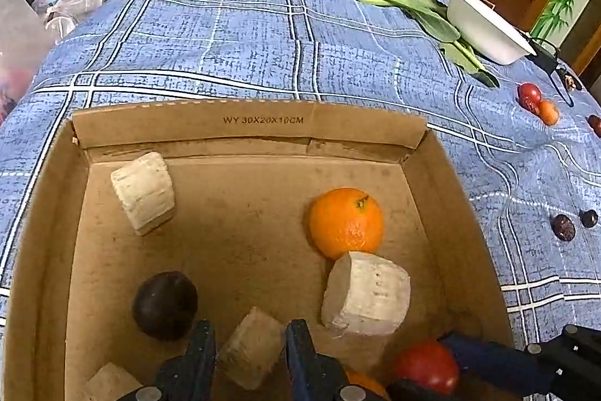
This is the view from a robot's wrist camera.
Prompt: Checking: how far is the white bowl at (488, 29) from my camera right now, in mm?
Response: 264 millimeters

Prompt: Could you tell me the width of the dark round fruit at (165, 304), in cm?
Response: 2.6 centimeters

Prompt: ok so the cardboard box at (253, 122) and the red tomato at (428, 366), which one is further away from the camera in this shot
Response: The cardboard box

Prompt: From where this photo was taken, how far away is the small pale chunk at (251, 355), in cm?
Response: 11.4 centimeters

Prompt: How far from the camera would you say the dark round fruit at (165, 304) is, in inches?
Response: 4.8 inches

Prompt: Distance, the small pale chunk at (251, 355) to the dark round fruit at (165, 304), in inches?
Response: 1.5 inches

